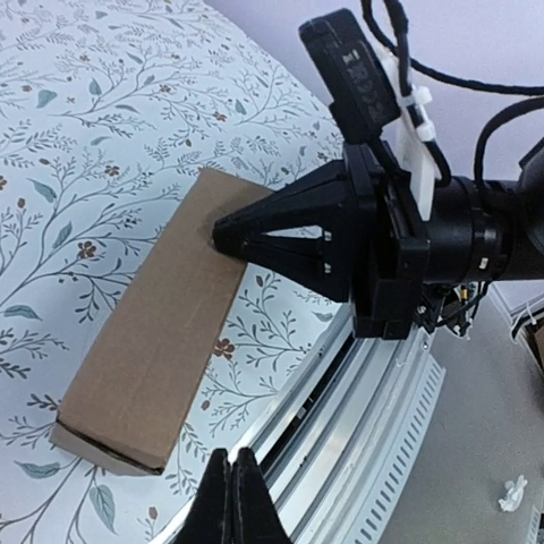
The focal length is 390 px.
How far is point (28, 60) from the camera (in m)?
0.348
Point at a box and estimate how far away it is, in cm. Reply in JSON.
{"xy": [129, 396], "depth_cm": 15.3}
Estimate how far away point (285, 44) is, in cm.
65.7
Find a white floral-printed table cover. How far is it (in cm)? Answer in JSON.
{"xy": [44, 130], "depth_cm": 31.5}
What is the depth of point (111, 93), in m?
0.381
